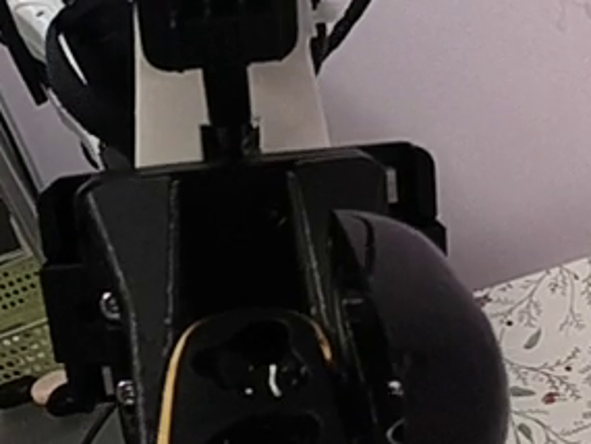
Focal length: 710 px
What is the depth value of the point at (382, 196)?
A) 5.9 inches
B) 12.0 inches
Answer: A)
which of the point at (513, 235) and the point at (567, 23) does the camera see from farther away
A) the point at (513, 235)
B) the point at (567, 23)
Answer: A)
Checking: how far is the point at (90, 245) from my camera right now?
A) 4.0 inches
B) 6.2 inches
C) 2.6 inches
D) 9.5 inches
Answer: B)
